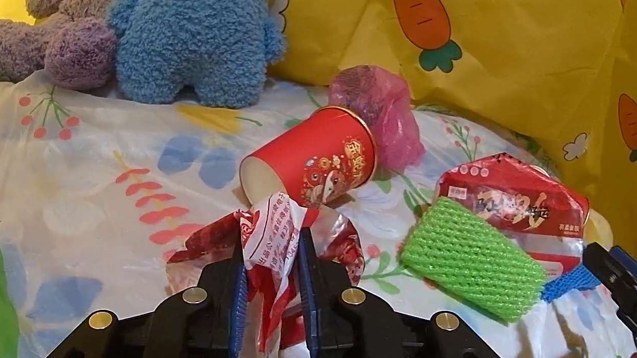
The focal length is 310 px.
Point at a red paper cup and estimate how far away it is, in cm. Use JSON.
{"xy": [319, 164], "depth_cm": 19.7}
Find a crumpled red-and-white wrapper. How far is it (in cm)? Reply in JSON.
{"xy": [278, 225], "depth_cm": 11.2}
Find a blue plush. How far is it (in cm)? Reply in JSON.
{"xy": [192, 22], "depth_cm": 27.2}
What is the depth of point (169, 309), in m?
0.07
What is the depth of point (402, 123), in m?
0.27
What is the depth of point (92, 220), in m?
0.18
